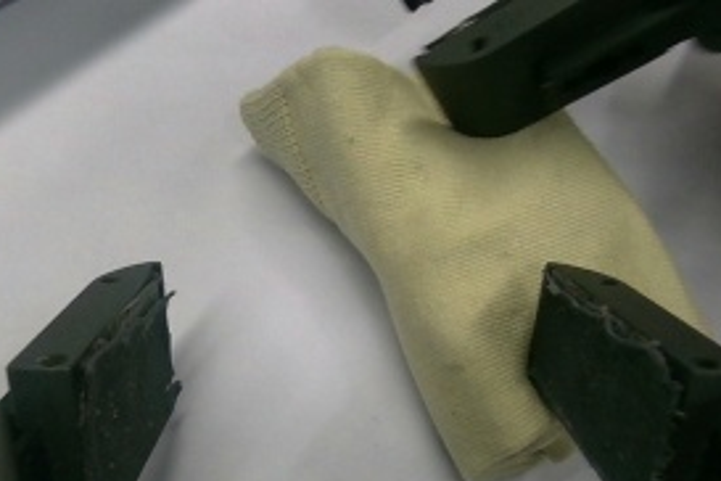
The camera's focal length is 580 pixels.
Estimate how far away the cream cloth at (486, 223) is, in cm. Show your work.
Actual size ≈ 5.1 cm
Edges: (383, 287), (597, 156)
Size in the image = √((597 - 383)² + (287 - 156)²) = 251 px
Distance from the camera = focal length × actual size / size in the image = 580 × 5.1 / 251 = 11.8 cm
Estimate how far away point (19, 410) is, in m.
0.068
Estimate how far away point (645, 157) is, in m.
0.157
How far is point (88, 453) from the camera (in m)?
0.069
